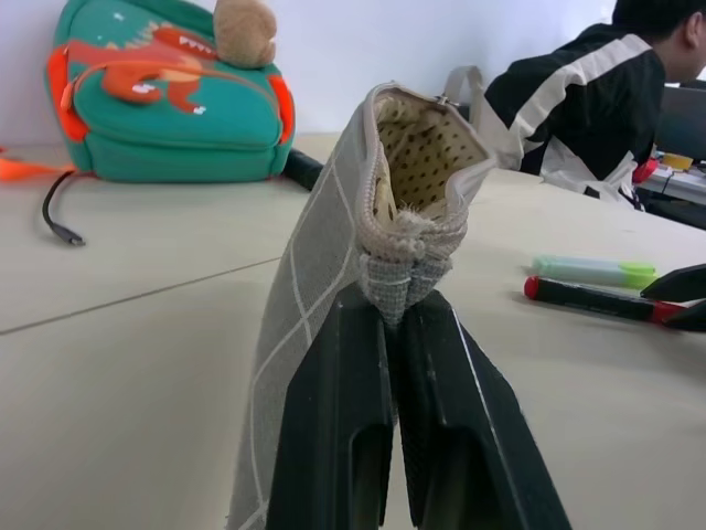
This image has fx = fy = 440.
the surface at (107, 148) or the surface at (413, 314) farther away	The surface at (107, 148).
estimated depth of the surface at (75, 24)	453 mm.
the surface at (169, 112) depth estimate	408 mm.
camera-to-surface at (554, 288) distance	350 mm.
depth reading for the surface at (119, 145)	404 mm.
